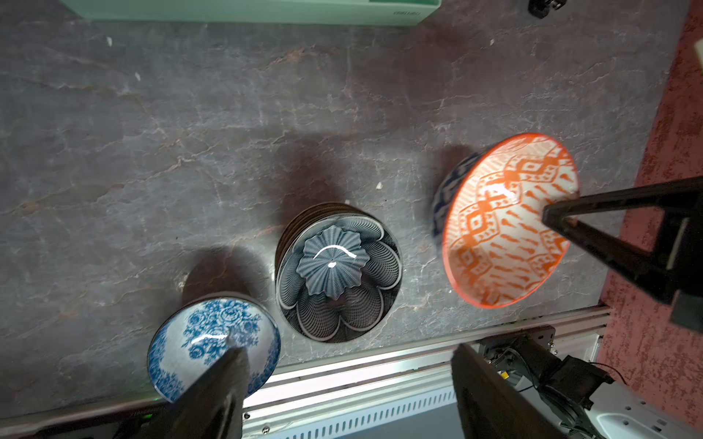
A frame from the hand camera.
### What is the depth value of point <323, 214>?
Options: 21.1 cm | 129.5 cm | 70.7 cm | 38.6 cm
21.1 cm

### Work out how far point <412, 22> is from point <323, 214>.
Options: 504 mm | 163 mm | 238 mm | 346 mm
238 mm

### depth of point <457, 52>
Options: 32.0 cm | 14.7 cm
32.0 cm

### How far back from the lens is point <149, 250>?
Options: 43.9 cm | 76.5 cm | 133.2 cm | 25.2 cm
25.2 cm

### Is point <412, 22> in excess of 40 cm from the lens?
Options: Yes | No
No

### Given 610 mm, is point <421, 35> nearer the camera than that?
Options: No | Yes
Yes

